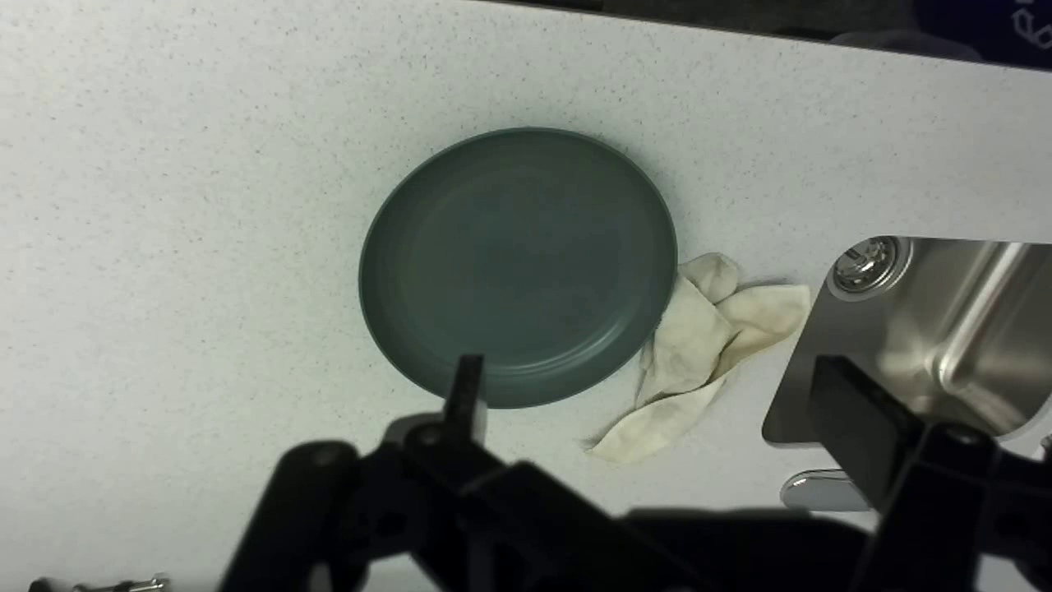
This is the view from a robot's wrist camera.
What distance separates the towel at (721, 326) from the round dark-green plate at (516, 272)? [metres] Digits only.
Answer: 0.179
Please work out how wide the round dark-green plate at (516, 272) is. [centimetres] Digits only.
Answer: 24.8
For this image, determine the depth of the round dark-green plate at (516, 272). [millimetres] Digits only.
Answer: 500
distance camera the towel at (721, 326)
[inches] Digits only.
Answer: 20.1
